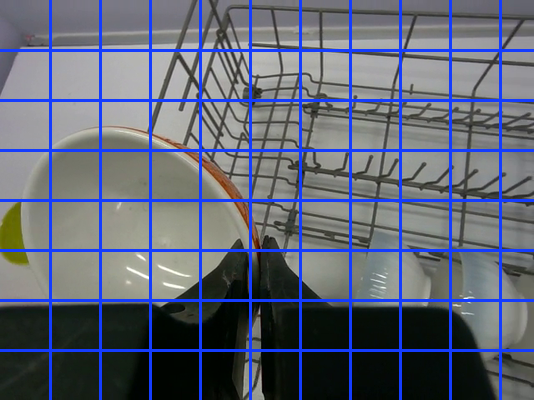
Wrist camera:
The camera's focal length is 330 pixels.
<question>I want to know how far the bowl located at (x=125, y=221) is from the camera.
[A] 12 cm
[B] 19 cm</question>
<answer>[B] 19 cm</answer>
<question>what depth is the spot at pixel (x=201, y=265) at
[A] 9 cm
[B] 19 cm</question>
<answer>[B] 19 cm</answer>
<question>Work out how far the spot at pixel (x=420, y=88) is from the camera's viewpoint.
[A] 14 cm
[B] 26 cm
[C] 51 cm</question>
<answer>[C] 51 cm</answer>
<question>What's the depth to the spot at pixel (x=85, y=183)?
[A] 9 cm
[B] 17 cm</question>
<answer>[B] 17 cm</answer>
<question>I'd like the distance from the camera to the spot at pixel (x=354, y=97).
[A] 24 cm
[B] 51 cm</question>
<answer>[B] 51 cm</answer>
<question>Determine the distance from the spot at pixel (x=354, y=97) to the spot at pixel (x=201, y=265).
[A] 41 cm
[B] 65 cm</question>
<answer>[A] 41 cm</answer>
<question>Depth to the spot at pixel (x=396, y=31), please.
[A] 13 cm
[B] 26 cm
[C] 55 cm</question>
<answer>[C] 55 cm</answer>
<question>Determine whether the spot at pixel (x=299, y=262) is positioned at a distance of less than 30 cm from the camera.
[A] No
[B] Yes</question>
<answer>[A] No</answer>
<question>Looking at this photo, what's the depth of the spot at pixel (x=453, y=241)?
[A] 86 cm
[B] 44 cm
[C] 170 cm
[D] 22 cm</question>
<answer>[B] 44 cm</answer>
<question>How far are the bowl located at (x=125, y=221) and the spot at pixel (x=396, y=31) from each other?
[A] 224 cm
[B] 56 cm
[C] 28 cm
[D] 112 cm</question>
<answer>[B] 56 cm</answer>
